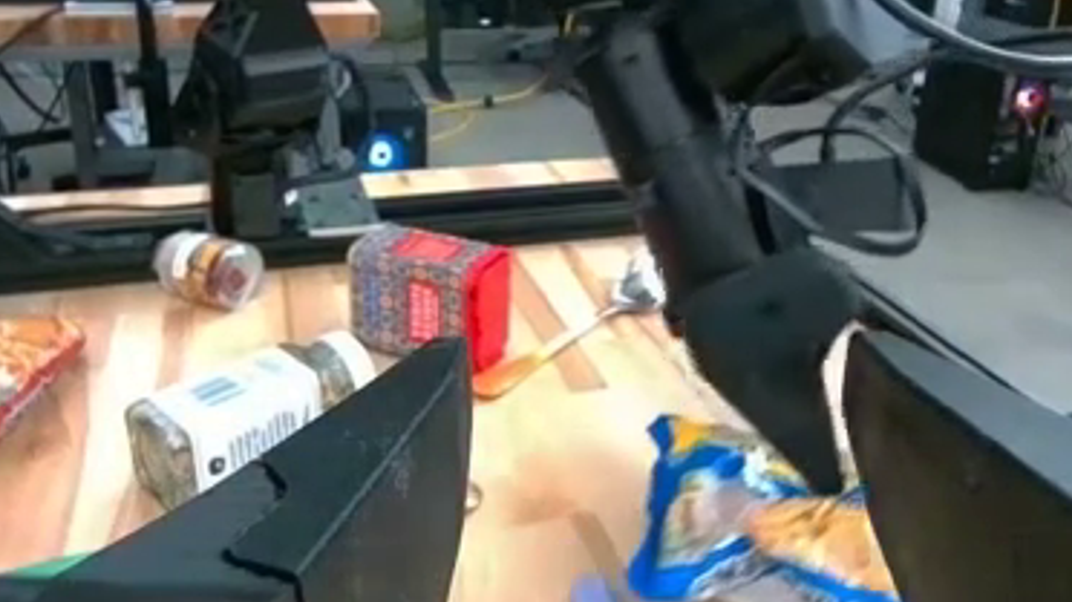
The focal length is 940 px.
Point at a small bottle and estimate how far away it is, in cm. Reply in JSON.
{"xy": [220, 419], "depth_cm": 40.8}
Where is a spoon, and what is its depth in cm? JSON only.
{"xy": [494, 387], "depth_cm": 51.5}
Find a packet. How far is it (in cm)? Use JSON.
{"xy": [762, 548], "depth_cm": 36.8}
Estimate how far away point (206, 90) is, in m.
0.58
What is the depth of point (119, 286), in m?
0.61
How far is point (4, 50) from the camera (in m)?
1.45
